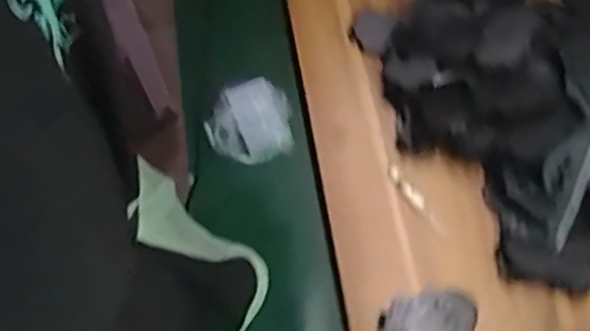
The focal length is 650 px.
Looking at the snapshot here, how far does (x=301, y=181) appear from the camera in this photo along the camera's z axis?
89.1cm

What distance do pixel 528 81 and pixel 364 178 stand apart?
0.837 ft

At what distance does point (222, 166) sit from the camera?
0.920 m

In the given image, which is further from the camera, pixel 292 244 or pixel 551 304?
pixel 292 244

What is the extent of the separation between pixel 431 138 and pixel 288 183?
0.202 metres

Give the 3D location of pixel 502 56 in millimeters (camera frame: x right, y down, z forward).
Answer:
(281, -148, 888)

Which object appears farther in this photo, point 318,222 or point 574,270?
point 318,222

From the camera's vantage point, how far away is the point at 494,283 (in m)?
0.800

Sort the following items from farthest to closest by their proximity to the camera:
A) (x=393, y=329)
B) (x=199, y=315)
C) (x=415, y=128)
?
1. (x=415, y=128)
2. (x=393, y=329)
3. (x=199, y=315)

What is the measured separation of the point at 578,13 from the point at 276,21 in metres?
0.426

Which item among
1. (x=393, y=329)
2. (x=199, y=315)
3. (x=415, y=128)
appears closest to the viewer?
(x=199, y=315)

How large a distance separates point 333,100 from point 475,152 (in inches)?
8.40

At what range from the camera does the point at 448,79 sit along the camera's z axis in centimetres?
89.5

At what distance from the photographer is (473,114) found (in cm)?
85.3

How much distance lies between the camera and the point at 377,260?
2.693ft

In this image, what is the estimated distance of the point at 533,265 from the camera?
31.16 inches

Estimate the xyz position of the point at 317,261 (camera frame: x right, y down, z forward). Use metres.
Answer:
(0.030, 0.126, 0.858)

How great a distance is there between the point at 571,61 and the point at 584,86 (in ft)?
0.139

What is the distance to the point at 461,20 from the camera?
908 mm

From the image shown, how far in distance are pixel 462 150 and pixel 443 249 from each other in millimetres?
129

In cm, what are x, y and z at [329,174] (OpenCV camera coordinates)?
(4.7, 1.2, 88.3)

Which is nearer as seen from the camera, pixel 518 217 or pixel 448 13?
pixel 518 217

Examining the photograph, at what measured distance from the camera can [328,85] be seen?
3.074 ft
